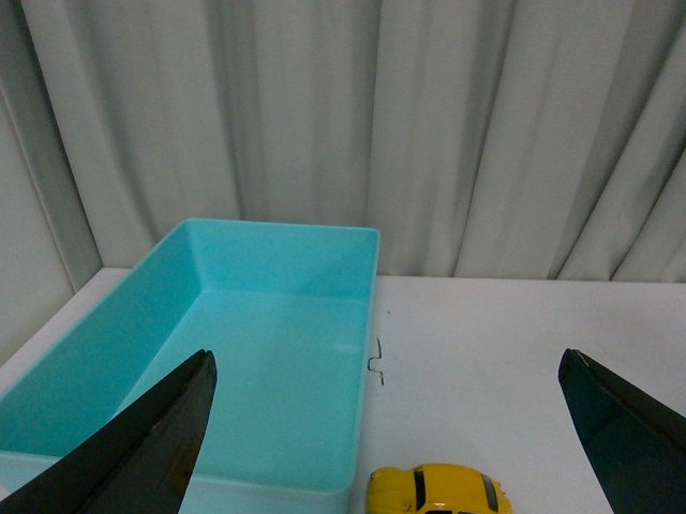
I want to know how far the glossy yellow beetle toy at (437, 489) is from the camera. 0.298 m
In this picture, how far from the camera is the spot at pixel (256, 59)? 0.447 m
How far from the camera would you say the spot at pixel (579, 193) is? 0.523 m
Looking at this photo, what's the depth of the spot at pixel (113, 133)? 0.494 m
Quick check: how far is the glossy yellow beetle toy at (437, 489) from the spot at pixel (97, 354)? 0.300 m
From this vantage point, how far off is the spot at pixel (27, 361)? 0.462 m
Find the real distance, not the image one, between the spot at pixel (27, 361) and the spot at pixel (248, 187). 0.312 m
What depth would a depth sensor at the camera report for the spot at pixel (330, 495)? 0.230 m
